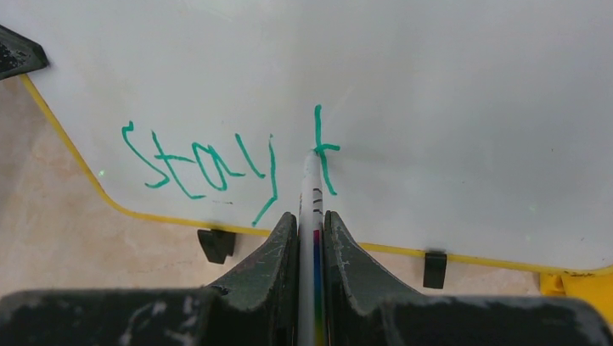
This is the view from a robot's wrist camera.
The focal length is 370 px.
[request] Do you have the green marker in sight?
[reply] Yep.
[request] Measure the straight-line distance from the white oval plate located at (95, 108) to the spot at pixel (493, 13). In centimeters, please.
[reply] Not in view.
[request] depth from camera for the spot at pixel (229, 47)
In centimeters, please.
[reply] 17.8
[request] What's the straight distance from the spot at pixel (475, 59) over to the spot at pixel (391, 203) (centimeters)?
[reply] 9.7
